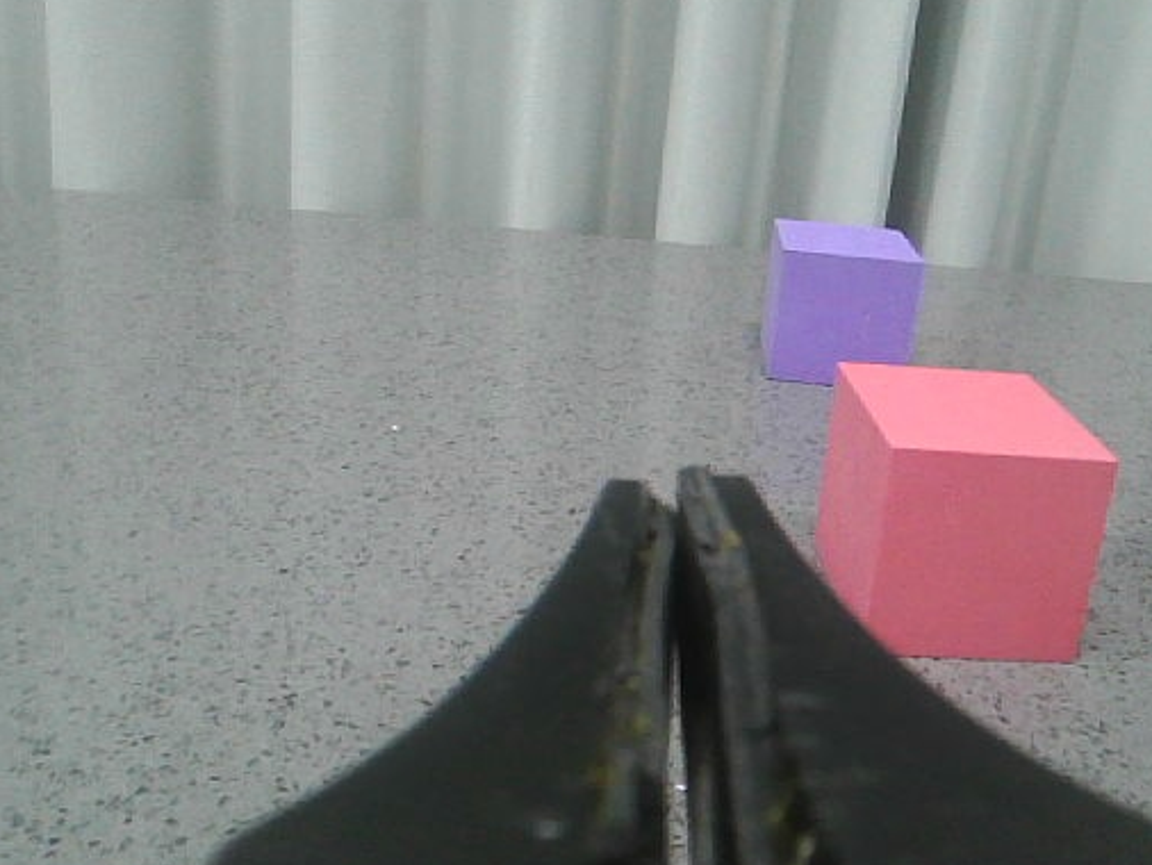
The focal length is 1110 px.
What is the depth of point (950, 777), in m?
0.065
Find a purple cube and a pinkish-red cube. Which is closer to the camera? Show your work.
Purple cube: at (843, 299), depth: about 47.8 cm
Pinkish-red cube: at (959, 511), depth: about 28.7 cm
Depths: 28.7 < 47.8
Closer: pinkish-red cube
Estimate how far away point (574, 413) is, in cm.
43.4
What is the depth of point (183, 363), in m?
0.445
